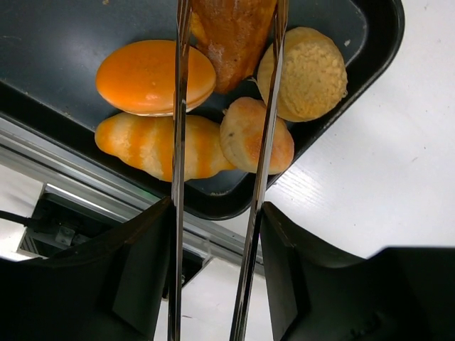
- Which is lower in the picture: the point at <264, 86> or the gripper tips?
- the gripper tips
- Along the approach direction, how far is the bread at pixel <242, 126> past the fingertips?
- approximately 75 millimetres
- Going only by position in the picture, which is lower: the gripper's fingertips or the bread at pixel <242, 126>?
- the gripper's fingertips
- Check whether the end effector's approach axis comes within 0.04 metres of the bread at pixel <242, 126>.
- yes
